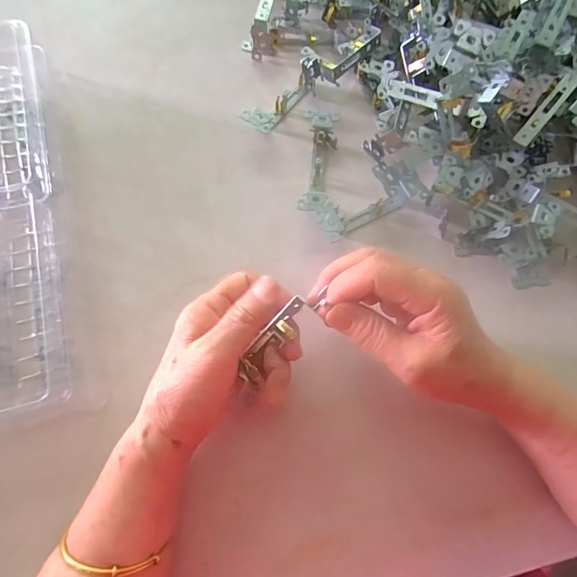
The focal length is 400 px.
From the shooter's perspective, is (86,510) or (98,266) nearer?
(86,510)

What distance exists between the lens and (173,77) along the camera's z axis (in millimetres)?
406

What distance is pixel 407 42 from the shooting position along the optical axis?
37.5 cm

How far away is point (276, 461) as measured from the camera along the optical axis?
0.32 m

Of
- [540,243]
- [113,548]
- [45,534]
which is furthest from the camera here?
[540,243]

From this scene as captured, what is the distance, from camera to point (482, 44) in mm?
325

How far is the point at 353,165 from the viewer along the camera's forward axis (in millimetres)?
387

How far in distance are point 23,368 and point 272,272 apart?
21.0 cm

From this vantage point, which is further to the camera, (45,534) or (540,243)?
(540,243)

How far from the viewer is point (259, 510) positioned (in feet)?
1.01

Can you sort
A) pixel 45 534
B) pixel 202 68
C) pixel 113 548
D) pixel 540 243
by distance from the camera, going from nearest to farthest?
pixel 113 548, pixel 45 534, pixel 540 243, pixel 202 68

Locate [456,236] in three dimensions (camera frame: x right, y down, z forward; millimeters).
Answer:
(158, -49, 374)

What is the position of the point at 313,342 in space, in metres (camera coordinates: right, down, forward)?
(0.021, 0.045, 0.333)

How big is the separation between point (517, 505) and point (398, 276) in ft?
0.72

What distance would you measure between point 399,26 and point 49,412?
47.6cm

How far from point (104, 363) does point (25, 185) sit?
0.17 metres

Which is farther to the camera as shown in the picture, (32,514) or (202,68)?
(202,68)

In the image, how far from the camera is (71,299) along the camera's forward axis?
327 mm

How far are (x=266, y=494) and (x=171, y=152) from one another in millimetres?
316

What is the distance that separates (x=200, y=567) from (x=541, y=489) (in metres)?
0.27

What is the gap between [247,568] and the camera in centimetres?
29.8

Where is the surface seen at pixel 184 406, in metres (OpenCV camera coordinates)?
(-0.065, 0.074, 0.249)

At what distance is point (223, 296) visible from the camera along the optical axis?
28.7cm
